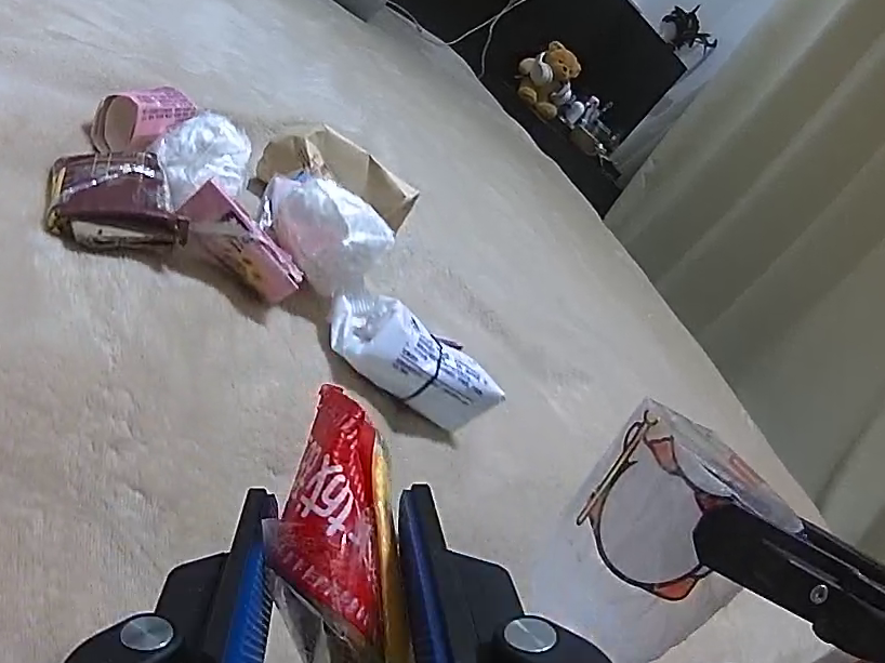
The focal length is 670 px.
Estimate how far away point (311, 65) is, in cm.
70.3
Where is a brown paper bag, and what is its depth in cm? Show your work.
Position in the image: (330, 149)
Endpoints: (267, 145), (416, 199)
Size in pixels = sqrt((416 - 267)^2 + (199 - 145)^2) = 158 px
Real size: about 9.5 cm
Distance from the camera = focal length * real size / size in pixels = 670 * 9.5 / 158 = 40.3 cm
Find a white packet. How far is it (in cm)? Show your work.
Position in the image: (379, 334)
Endpoints: (334, 301), (477, 413)
Size in pixels = sqrt((477 - 334)^2 + (413 - 301)^2) = 182 px
Real size: about 8.5 cm
Distance from the camera = focal length * real size / size in pixels = 670 * 8.5 / 182 = 31.3 cm
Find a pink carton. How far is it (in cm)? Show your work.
Position in the image: (222, 227)
Endpoints: (190, 198), (288, 296)
Size in pixels = sqrt((288 - 190)^2 + (296 - 198)^2) = 139 px
Real size: about 6.0 cm
Distance from the camera = focal length * real size / size in pixels = 670 * 6.0 / 139 = 28.9 cm
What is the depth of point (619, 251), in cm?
110.4
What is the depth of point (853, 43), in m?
1.501
